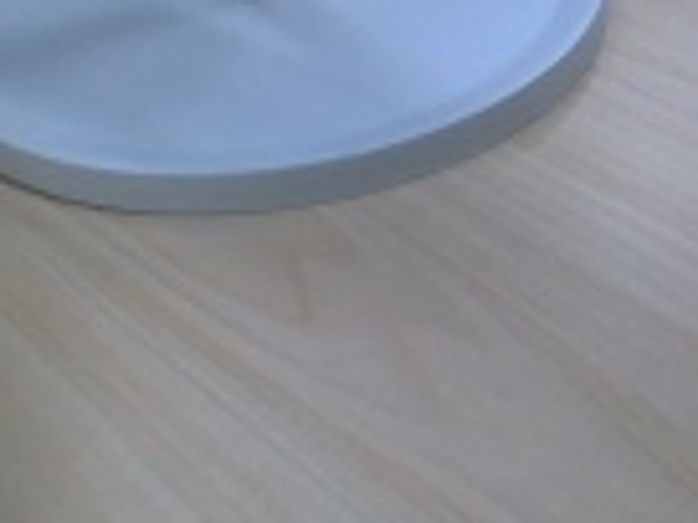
Q: Which one is farther, camera-wise: pixel <433, 207> or pixel <259, 23>?
A) pixel <433, 207>
B) pixel <259, 23>
A: B
Q: Along the optical axis, what's the offset from pixel <464, 392> to pixel <243, 84>?
A) 0.080 m
B) 0.042 m
A: A
Q: Tell me how far into the scene pixel <510, 505> sits, measured from the camera.
A) 0.123 m
B) 0.046 m
C) 0.202 m
D) 0.075 m
A: C
Q: Which is closer to the camera if you compare pixel <171, 43> and pixel <402, 171>?
A) pixel <402, 171>
B) pixel <171, 43>
A: A
Q: Find the distance between pixel <433, 207> and pixel <243, 84>.
A) 0.018 m
B) 0.035 m
C) 0.009 m
D) 0.068 m
A: D
